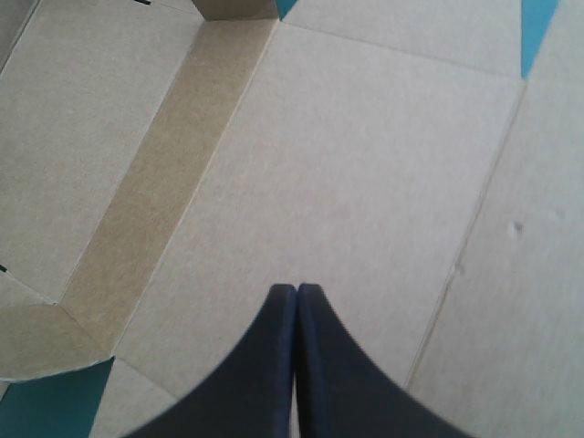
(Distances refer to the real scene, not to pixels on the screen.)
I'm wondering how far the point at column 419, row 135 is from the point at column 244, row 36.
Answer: Approx. 17.9 centimeters
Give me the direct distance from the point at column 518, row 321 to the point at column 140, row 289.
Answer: Approx. 25.8 centimeters
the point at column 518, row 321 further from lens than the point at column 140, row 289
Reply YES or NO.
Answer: NO
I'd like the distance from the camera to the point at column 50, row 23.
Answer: Approx. 49.4 centimeters
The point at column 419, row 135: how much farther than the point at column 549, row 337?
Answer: Approx. 6.4 centimeters
